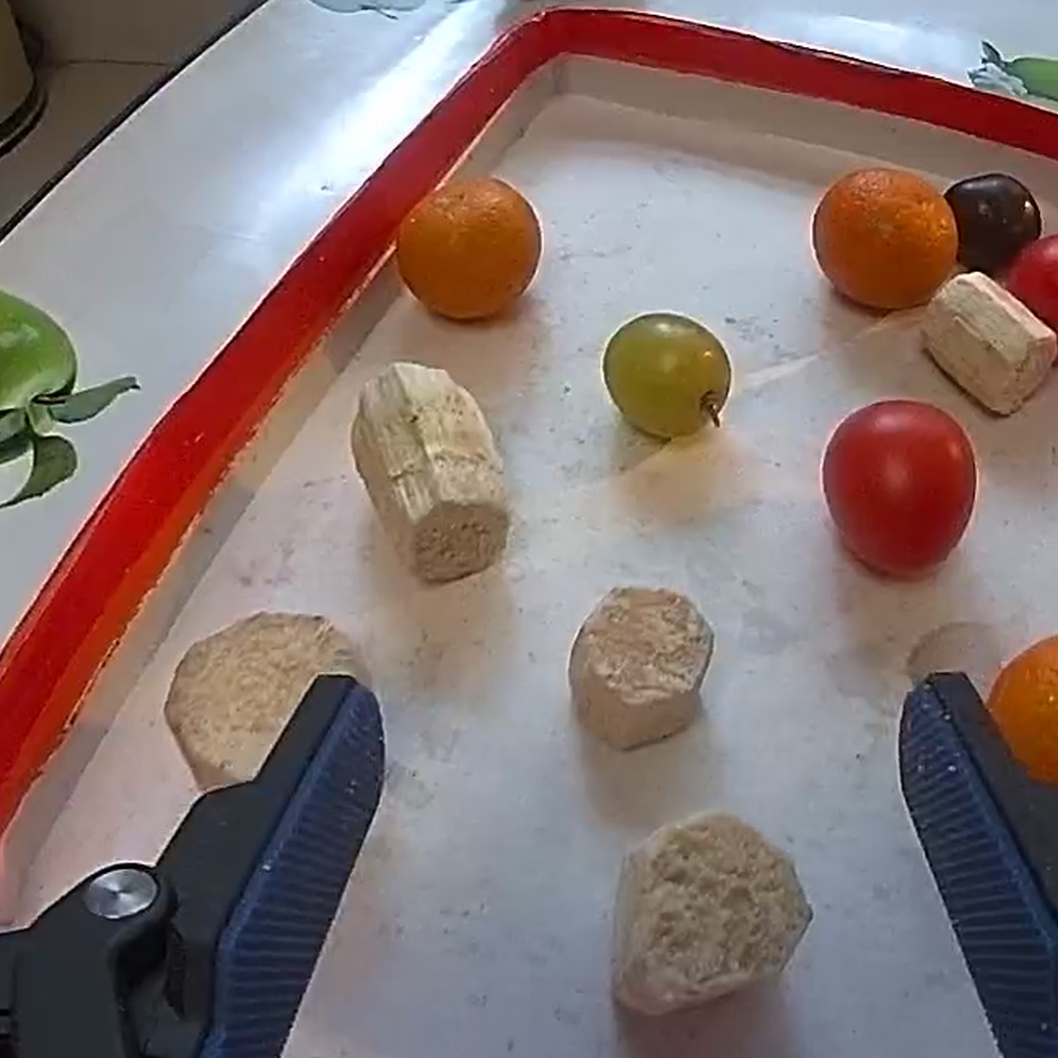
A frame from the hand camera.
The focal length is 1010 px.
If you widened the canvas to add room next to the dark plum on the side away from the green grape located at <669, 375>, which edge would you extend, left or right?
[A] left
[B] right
[B]
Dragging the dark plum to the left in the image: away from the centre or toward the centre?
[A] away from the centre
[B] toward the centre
[B]
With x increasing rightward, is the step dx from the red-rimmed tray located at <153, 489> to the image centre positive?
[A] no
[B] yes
[B]
